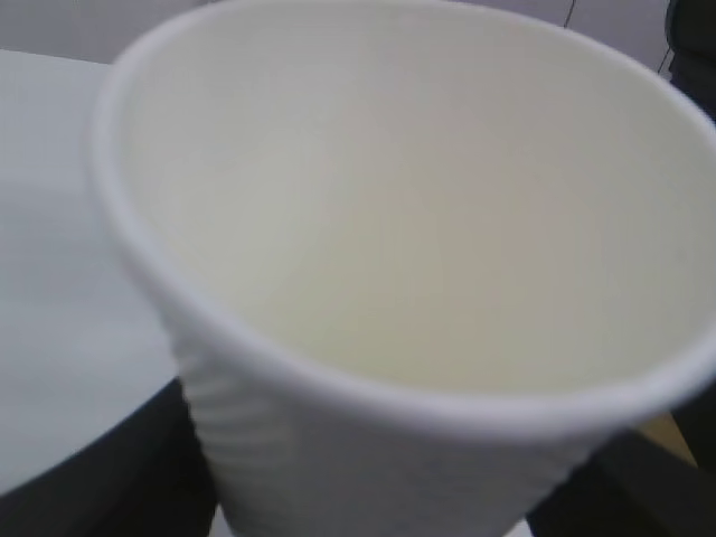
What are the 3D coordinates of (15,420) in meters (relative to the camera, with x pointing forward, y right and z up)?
(0.200, -0.124, -0.061)

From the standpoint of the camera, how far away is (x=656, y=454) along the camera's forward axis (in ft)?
0.23

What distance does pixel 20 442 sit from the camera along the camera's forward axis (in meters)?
0.19

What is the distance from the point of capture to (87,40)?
0.57m

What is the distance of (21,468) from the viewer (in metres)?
0.19

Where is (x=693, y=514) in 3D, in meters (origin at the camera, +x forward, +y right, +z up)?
(0.062, 0.038, -0.030)

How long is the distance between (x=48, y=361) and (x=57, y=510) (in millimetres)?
187

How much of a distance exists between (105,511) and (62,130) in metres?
0.37

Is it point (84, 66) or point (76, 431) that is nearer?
point (76, 431)

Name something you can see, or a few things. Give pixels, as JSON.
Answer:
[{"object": "paper cup", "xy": [392, 280]}]

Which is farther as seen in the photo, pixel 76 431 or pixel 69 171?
pixel 69 171

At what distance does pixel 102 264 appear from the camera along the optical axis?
0.27 meters

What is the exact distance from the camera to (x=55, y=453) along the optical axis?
0.19 m

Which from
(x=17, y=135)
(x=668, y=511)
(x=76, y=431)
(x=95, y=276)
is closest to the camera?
(x=668, y=511)

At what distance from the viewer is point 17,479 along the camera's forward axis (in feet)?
0.60

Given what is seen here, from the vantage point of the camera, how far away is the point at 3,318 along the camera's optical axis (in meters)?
0.24

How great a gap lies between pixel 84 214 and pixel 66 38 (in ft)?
1.19
